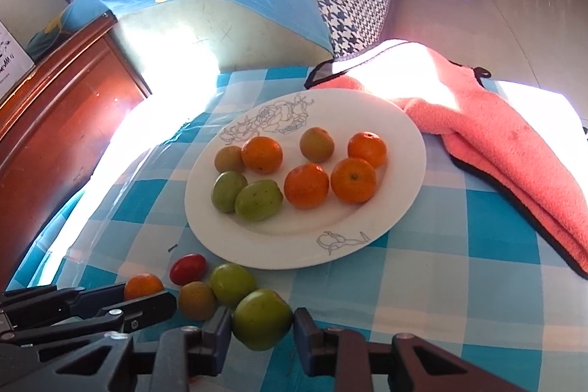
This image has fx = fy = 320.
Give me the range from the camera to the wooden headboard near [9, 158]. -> I'd estimate 30.5 centimeters.
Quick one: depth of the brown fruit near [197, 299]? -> Close to 20.7 centimeters.
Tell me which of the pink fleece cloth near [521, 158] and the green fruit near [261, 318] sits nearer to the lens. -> I'd say the green fruit.
